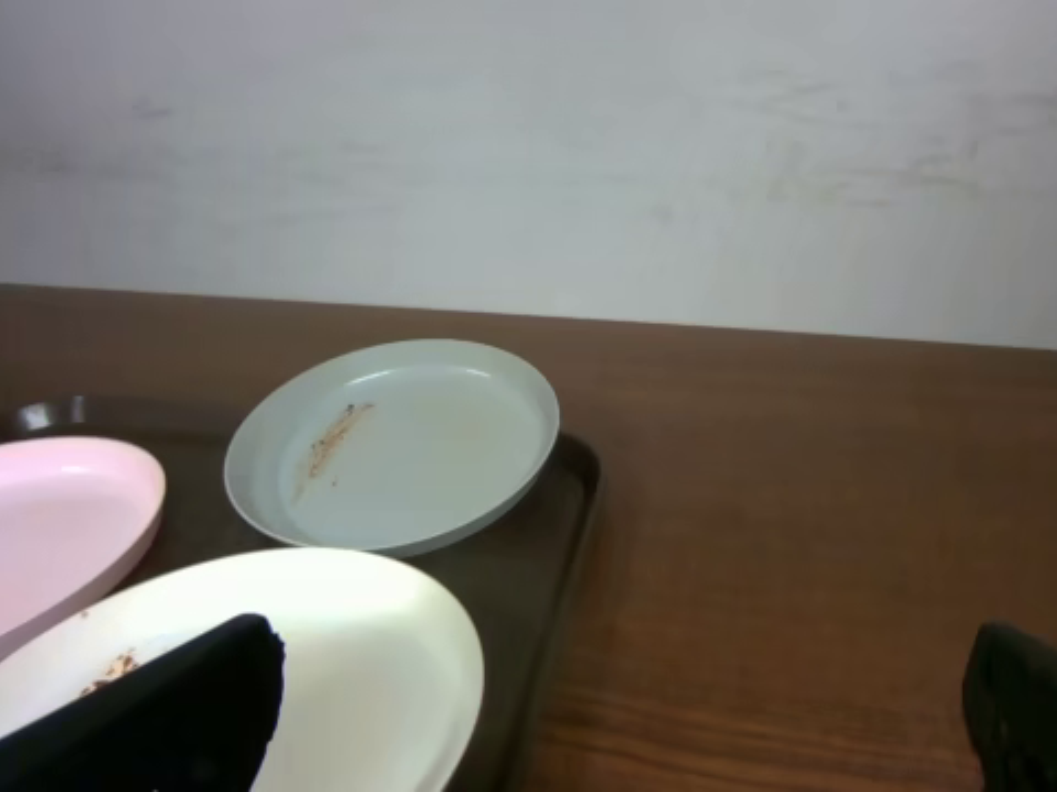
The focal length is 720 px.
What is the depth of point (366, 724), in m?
0.281
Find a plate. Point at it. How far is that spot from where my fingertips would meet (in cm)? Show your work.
Where the fingertips would meet: pixel (617, 655), depth ≈ 9.5 cm
Plate: pixel (388, 452), depth ≈ 43.9 cm
Ahead = object depth − fingertip depth = 43.9 − 9.5 = 34.4 cm
Right of the fingertips ≈ -14.1 cm
Down from the fingertips ≈ 0.1 cm
Total distance = √(ahead² + right² + down²) = √(34.4² + (-14.1)² + 0.1²) = 37.2 cm
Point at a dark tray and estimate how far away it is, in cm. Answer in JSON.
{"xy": [505, 570], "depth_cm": 35.9}
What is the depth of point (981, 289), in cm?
57.2
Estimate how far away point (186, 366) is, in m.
0.564
